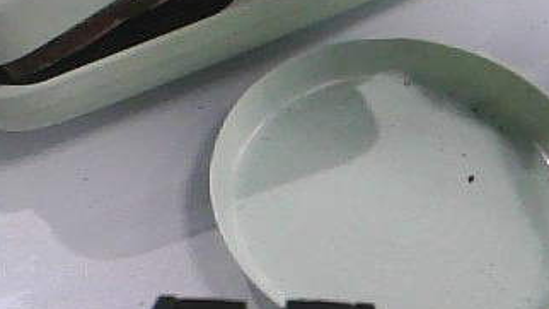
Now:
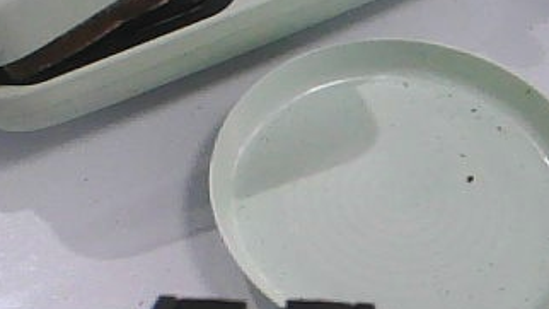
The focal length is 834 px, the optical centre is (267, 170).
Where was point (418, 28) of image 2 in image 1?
[419, 27]
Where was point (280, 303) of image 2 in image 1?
[280, 303]
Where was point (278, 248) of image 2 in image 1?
[279, 248]
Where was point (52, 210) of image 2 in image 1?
[51, 210]
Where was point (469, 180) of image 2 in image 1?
[470, 180]
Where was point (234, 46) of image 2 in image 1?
[234, 46]
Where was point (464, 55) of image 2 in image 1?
[465, 54]
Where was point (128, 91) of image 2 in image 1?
[128, 90]
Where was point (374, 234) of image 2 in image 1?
[375, 234]
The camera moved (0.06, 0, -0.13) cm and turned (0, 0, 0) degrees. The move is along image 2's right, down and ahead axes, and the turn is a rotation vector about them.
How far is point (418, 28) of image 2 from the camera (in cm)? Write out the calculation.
Same point in image 1: (419, 27)
Lens distortion: small
Corrected for the turn = (419, 27) rotated by (0, 0, 0) degrees = (419, 27)
Parallax in x = 419 − 418 = 1 px, too small to triangulate
Estimated depth ≈ 49.0 cm
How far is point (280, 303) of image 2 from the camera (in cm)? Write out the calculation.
Same point in image 1: (280, 303)
Lens distortion: small
Corrected for the turn = (280, 303) rotated by (0, 0, 0) degrees = (280, 303)
Parallax in x = 280 − 280 = 0 px, too small to triangulate
Estimated depth ≈ 36.3 cm
